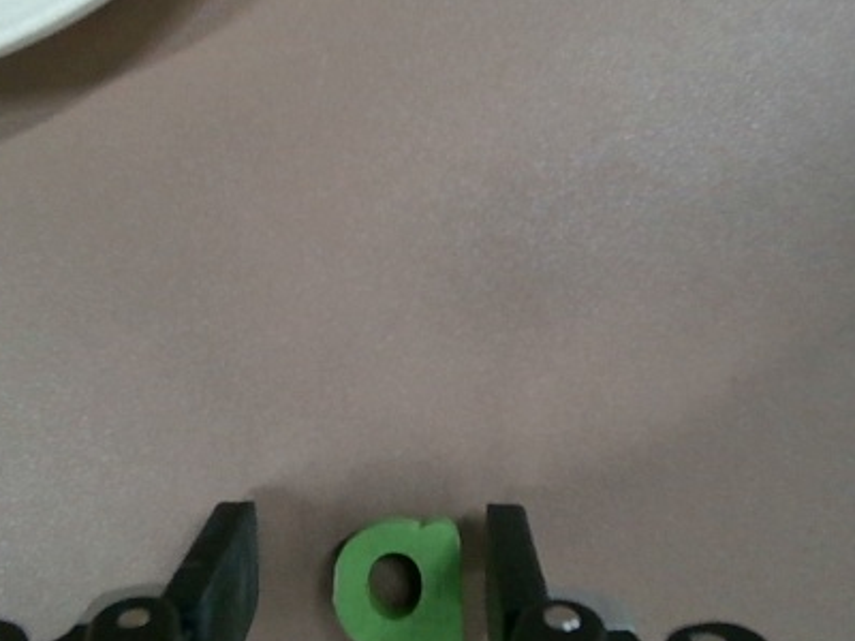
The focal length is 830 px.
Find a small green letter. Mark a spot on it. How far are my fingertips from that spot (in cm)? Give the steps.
Where the fingertips would meet: at (367, 578), depth: about 16.4 cm
Small green letter: at (428, 631), depth: about 15.3 cm
Forward = object depth - fingertip depth = 15.3 - 16.4 = -1.1 cm
Right of the fingertips: about 1.2 cm
Down from the fingertips: about 0.6 cm
Straight-line distance = sqrt(forward^2 + right^2 + down^2) = sqrt((-1.1)^2 + 1.2^2 + 0.6^2) = 1.7 cm
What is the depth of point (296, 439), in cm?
16.3
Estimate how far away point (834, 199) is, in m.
0.17
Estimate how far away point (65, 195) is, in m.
0.17
